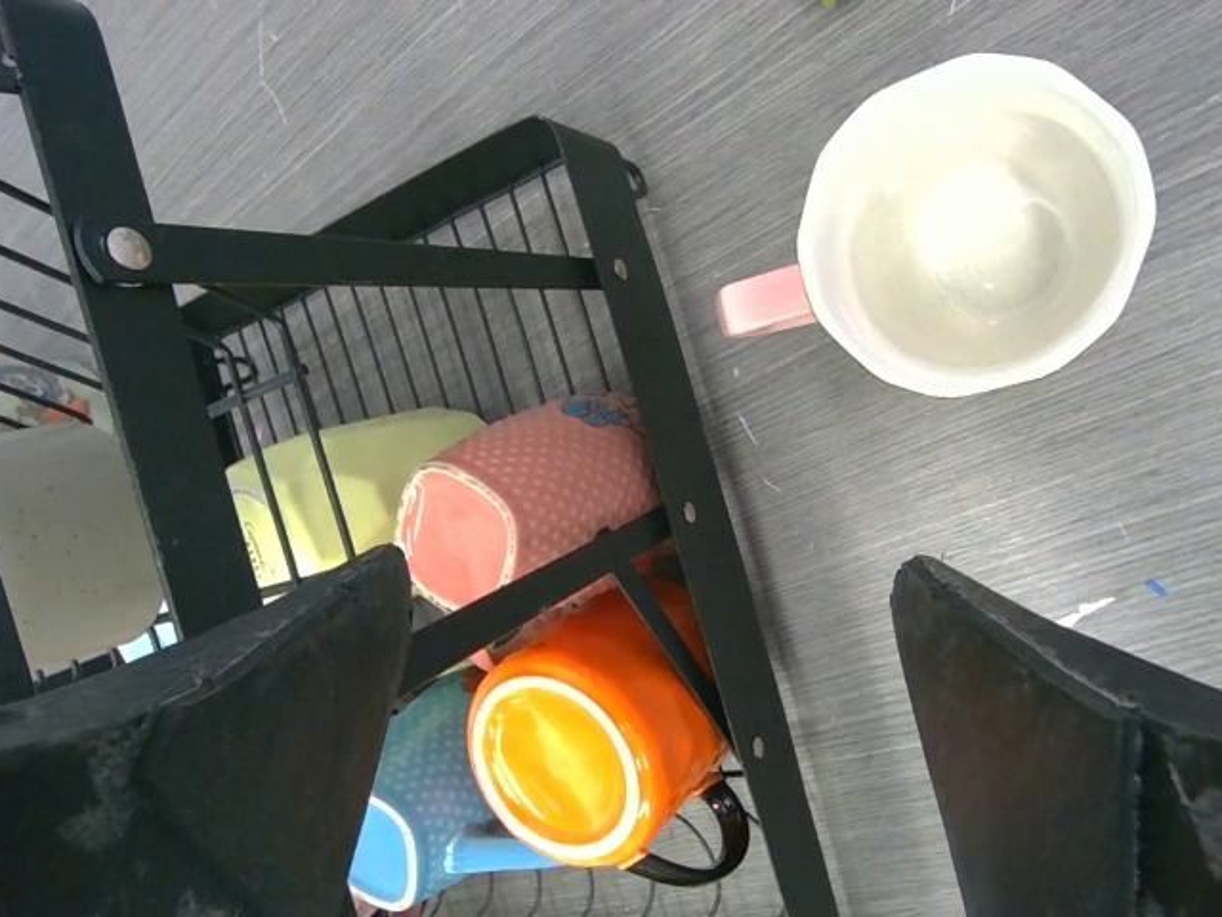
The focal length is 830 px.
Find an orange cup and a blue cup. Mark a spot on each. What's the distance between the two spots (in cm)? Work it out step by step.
Orange cup: at (594, 736), depth: about 28.1 cm
Blue cup: at (436, 839), depth: about 30.9 cm
Offset across the image: about 7.9 cm
Depth offset = 30.9 - 28.1 = 2.8 cm
Distance = sqrt(offset across the image^2 + depth offset^2) = sqrt(7.9^2 + 2.8^2) = 8.4 cm
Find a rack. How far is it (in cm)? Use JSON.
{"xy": [464, 329], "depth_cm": 41.2}
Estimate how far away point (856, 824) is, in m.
0.37
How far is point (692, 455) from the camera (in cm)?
32.8
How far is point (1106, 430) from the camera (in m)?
0.30
